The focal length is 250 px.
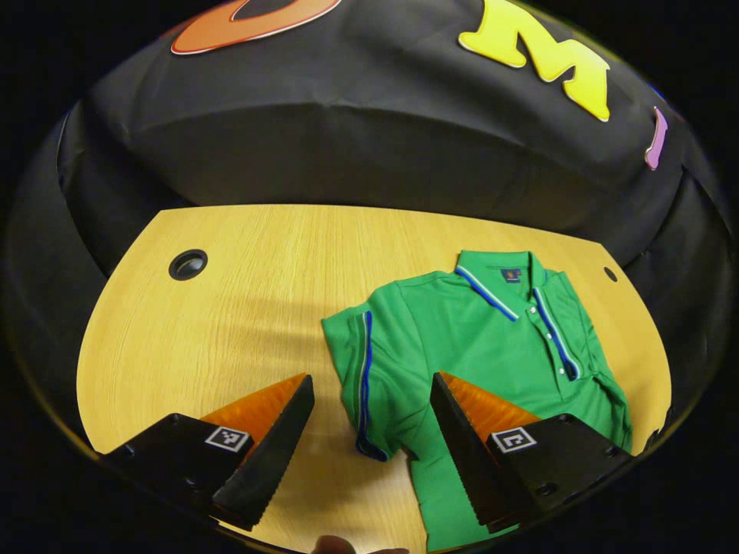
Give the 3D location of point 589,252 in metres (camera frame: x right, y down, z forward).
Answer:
(0.527, -0.073, 0.415)

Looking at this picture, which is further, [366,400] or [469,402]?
[366,400]

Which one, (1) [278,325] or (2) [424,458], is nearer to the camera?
(2) [424,458]

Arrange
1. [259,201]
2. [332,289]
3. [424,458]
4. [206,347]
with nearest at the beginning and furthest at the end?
[424,458]
[206,347]
[332,289]
[259,201]

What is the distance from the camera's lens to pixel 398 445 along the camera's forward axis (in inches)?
5.77

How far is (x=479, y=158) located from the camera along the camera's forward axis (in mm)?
299

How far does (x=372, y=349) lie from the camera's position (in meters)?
0.203

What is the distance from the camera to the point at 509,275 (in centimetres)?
30.1

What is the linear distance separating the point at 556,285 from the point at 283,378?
0.370 meters

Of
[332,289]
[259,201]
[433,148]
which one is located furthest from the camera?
[259,201]

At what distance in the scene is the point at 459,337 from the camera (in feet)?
0.739

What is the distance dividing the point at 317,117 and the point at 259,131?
7.6cm

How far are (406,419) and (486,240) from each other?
12.31 inches

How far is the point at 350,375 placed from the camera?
17.9 cm

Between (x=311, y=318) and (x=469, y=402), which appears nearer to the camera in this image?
(x=469, y=402)

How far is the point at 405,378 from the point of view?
18.8cm

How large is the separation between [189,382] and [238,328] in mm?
77

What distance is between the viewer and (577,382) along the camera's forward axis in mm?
187

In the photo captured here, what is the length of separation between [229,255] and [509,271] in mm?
367

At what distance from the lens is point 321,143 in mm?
268

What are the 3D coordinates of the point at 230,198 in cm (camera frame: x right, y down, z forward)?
(-21.3, -13.8, 31.7)

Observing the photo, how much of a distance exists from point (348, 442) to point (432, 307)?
0.549ft

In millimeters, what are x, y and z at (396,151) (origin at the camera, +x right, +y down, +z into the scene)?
(34, -190, 289)
